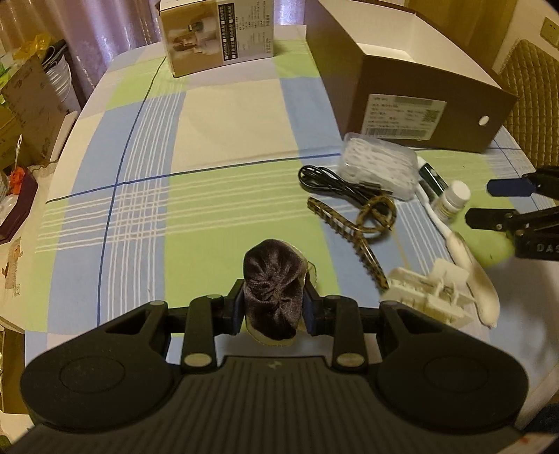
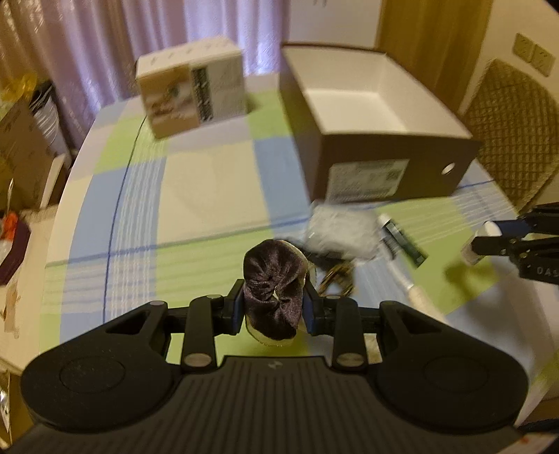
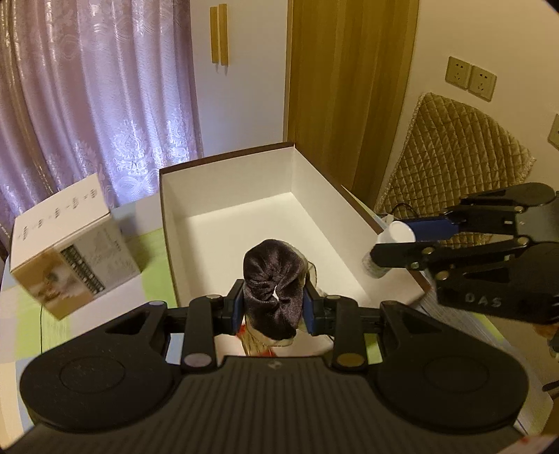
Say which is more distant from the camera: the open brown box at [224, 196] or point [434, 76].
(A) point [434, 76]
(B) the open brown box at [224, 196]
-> A
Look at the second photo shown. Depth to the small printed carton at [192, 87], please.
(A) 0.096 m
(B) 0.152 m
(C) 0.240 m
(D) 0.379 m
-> D
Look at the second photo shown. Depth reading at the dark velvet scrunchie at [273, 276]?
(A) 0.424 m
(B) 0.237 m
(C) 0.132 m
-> C
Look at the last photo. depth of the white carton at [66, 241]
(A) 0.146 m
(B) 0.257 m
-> B
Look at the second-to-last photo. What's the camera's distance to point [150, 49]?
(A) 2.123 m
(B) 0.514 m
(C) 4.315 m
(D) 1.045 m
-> D
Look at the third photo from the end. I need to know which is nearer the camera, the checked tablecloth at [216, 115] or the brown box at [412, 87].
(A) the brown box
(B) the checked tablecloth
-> A
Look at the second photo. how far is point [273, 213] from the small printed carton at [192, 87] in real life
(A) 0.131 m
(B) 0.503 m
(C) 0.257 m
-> C
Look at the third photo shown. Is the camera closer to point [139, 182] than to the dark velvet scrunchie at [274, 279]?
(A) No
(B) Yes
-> A
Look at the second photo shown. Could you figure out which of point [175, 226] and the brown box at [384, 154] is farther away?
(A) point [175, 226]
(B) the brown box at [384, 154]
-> A
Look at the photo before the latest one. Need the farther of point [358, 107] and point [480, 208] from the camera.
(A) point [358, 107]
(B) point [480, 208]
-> A
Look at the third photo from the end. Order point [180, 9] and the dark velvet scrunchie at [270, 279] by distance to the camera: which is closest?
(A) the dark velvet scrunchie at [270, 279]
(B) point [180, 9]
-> A
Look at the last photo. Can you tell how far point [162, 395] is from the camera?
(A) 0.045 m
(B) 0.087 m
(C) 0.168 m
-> A
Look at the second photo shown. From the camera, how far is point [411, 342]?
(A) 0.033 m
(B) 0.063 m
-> B
